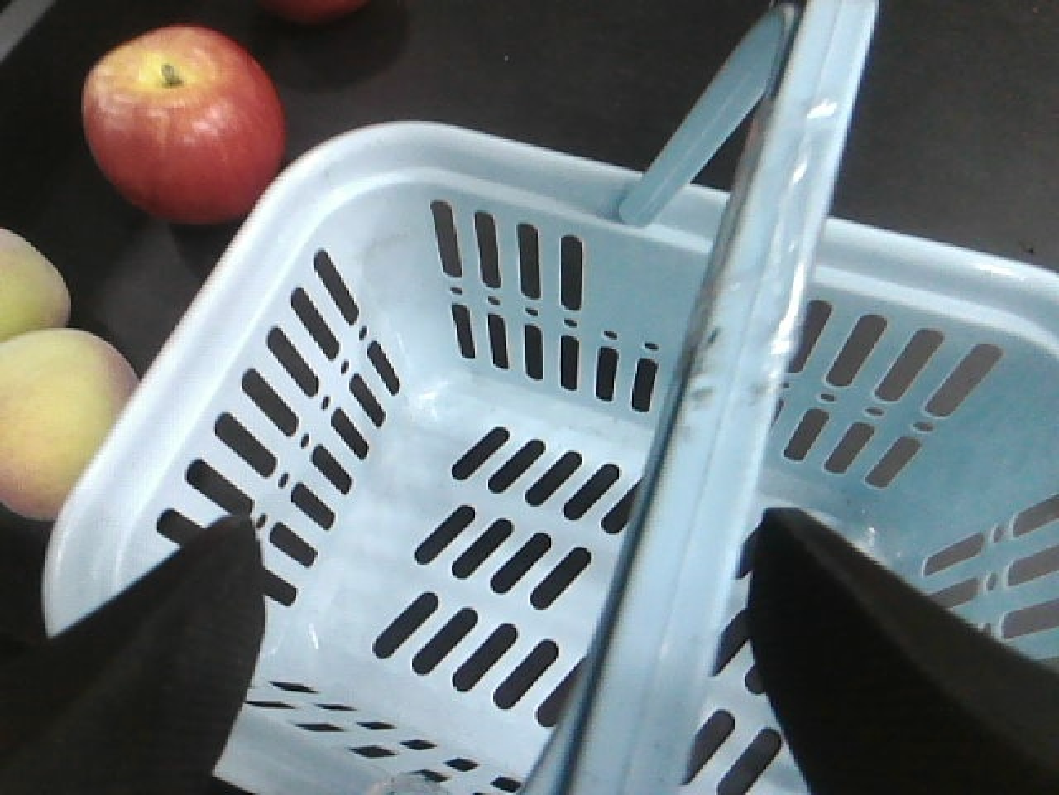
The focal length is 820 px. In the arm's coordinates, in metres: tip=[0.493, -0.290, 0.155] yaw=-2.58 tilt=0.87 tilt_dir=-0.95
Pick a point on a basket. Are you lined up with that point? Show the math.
Basket: pixel (450, 376)
Spot straight below the gripper: (536, 712)
Error right in the picture ~ -0.038 m
Error up in the picture ~ 0.146 m
Picture right, in the arm's axes = (cos(yaw), sin(yaw)) = (cos(-2.58), sin(-2.58)) = (-0.846, -0.533)
Picture up, in the arm's axes = (-sin(yaw), cos(yaw)) = (0.533, -0.846)
Move = error right * picture right + error up * picture up = -0.038 * (-0.846, -0.533) + 0.146 * (0.533, -0.846) = (0.110, -0.103) m
Goal = tip + move = (0.493, -0.290) + (0.110, -0.103) = (0.603, -0.393) m
Length of the move = sqrt(0.110**2 + (-0.103)**2) = 0.151 m
Lined up (within 0.02 m)? 0.151 >= 0.02, so no
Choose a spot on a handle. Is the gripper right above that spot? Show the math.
Handle: pixel (626, 727)
Spot straight below the gripper: (536, 712)
Error right in the picture ~ 0.015 m
Error up in the picture ~ -0.023 m
Picture right, in the arm's axes = (cos(yaw), sin(yaw)) = (cos(-2.58), sin(-2.58)) = (-0.846, -0.533)
Picture up, in the arm's axes = (-sin(yaw), cos(yaw)) = (0.533, -0.846)
Move = error right * picture right + error up * picture up = 0.015 * (-0.846, -0.533) + (-0.023) * (0.533, -0.846) = (-0.025, 0.011) m
Goal = tip + move = (0.493, -0.290) + (-0.025, 0.011) = (0.468, -0.279) m
Length of the move = sqrt((-0.025)**2 + 0.011**2) = 0.027 m
Lined up (within 0.02 m)? 0.027 >= 0.02, so no
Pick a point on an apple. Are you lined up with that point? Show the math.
Apple: pixel (182, 111)
Spot straight below the gripper: (536, 712)
Error right in the picture ~ -0.164 m
Error up in the picture ~ 0.263 m
Picture right, in the arm's axes = (cos(yaw), sin(yaw)) = (cos(-2.58), sin(-2.58)) = (-0.846, -0.533)
Picture up, in the arm's axes = (-sin(yaw), cos(yaw)) = (0.533, -0.846)
Move = error right * picture right + error up * picture up = -0.164 * (-0.846, -0.533) + 0.263 * (0.533, -0.846) = (0.279, -0.135) m
Goal = tip + move = (0.493, -0.290) + (0.279, -0.135) = (0.772, -0.425) m
Length of the move = sqrt(0.279**2 + (-0.135)**2) = 0.310 m
Lined up (within 0.02 m)? 0.310 >= 0.02, so no
